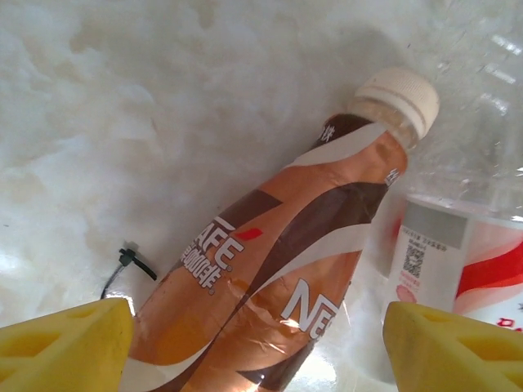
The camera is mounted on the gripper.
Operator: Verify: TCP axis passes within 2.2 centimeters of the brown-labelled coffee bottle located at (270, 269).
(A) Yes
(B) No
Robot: (A)
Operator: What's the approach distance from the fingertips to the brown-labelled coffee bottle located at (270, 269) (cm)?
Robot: 0.9 centimeters.
